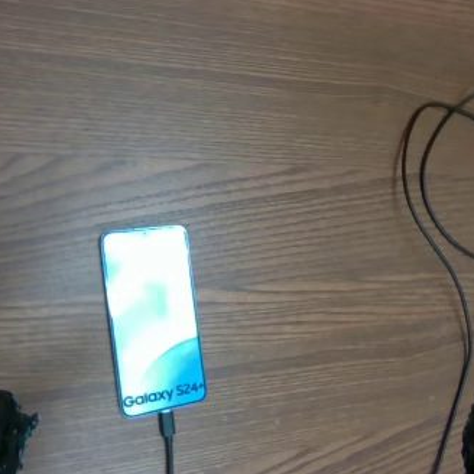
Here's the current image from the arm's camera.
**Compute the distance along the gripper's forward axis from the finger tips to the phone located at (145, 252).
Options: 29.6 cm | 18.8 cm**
29.6 cm

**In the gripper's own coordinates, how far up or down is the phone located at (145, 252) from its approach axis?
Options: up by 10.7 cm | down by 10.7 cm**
down by 10.7 cm

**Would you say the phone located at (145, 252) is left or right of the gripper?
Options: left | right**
left

